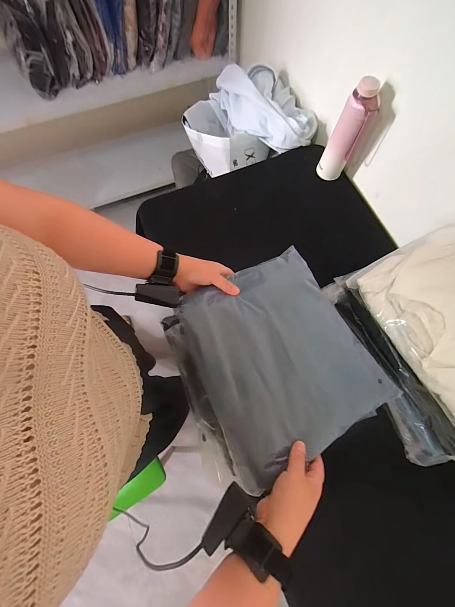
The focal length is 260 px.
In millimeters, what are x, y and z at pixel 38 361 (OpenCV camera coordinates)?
(-125, 38, 171)

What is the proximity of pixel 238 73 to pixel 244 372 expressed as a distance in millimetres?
1037

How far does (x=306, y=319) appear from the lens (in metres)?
0.438

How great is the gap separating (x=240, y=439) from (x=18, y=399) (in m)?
0.303

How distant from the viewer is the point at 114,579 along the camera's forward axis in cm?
103.3

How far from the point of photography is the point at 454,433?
426 millimetres

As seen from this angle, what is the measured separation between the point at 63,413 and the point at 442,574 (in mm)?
930

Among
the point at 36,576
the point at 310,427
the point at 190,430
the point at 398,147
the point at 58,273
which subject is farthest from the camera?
the point at 190,430

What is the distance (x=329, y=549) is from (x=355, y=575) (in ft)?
0.236

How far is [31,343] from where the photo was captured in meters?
0.171

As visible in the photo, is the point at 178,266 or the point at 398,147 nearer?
the point at 178,266

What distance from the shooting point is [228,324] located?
42.1 cm

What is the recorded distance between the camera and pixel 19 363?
161 mm

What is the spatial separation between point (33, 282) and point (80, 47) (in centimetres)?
126.3

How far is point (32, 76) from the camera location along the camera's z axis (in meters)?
0.919

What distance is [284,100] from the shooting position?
2.925ft

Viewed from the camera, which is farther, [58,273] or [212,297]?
[212,297]

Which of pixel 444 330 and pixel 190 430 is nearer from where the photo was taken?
pixel 444 330

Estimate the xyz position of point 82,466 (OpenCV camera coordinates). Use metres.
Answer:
(-0.096, 0.108, 0.174)

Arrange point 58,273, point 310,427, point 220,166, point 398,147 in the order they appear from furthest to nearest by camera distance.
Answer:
point 220,166 → point 398,147 → point 310,427 → point 58,273

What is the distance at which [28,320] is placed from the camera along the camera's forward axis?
0.173 metres

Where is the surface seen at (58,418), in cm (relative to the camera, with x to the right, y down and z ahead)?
(-11.2, 7.6, 17.3)

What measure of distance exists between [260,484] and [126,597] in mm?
1187
